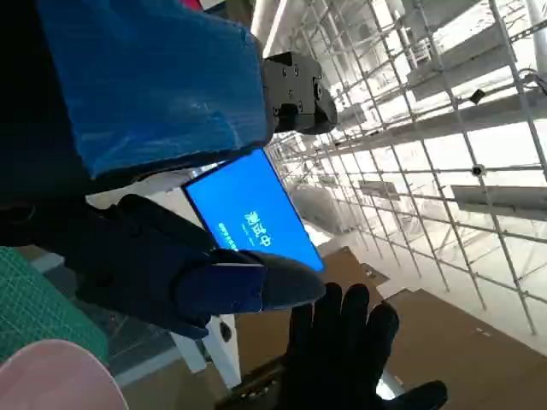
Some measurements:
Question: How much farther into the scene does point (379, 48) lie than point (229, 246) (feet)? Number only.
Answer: 7.4

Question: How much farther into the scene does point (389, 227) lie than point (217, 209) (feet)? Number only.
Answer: 12.0

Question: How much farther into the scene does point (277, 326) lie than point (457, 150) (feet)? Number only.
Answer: 2.5

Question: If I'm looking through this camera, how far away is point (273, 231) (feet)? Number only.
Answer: 4.3

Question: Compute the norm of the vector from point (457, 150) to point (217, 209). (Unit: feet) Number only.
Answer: 8.9

